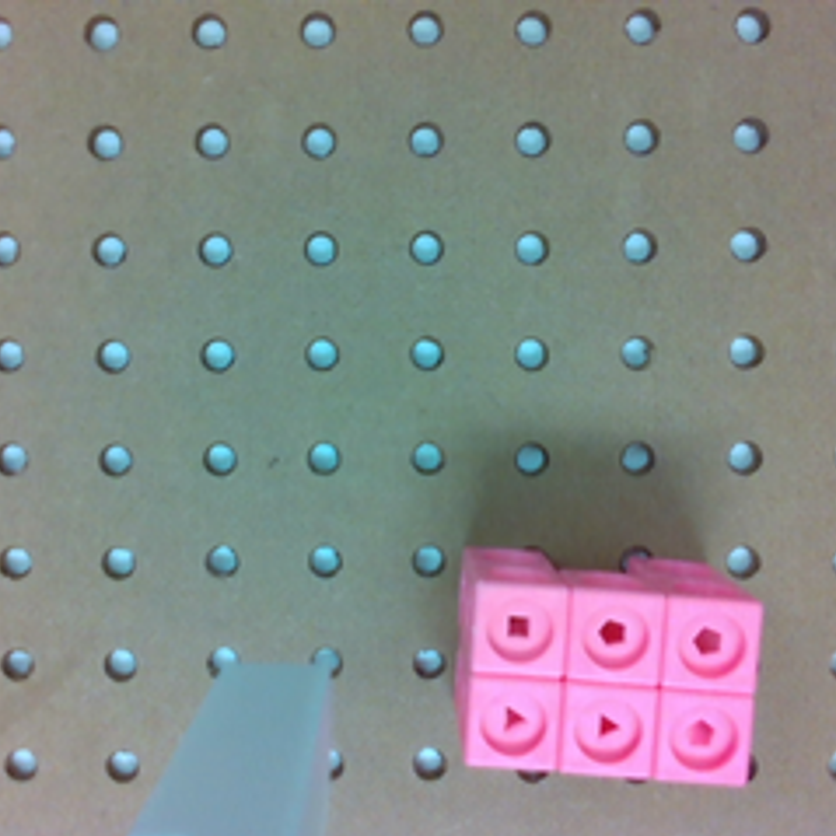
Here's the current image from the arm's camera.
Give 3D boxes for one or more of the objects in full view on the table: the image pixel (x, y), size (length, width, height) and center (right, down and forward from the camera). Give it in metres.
1. pink plastic block: [515, 606], [0.021, 0.020, 0.040], [0.020, 0.041, 0.242] m

